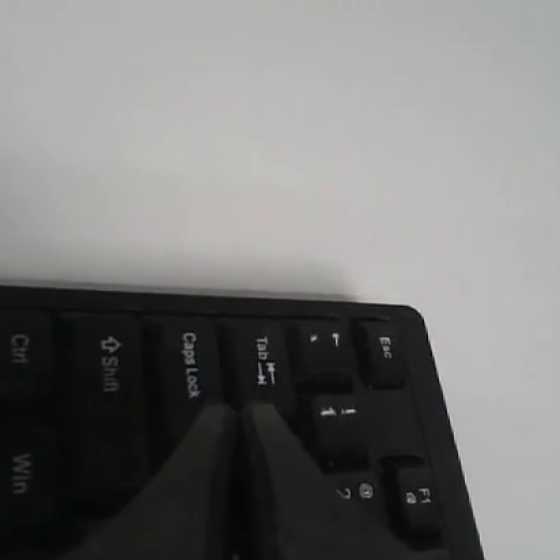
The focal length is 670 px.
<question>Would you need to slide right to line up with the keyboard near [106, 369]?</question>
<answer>No</answer>
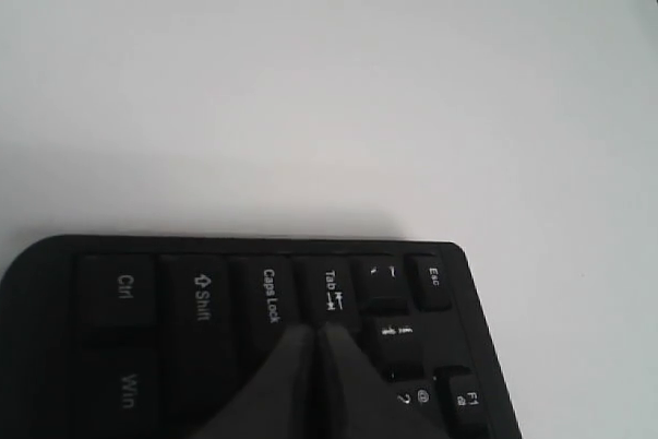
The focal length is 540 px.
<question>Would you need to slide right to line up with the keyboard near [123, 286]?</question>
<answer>No</answer>
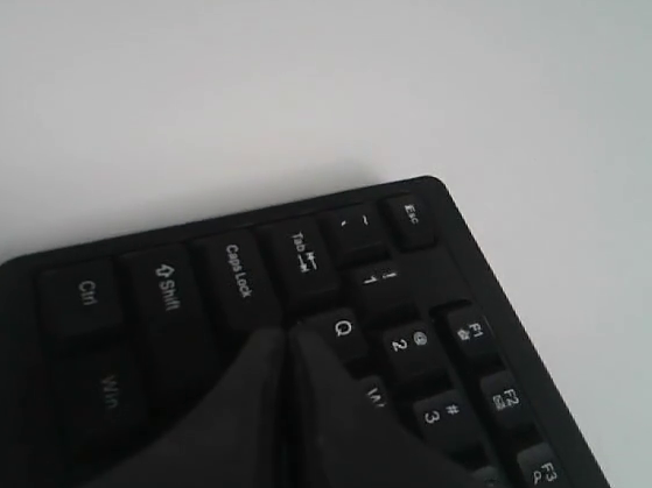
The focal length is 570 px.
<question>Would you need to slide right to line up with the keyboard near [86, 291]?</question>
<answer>No</answer>
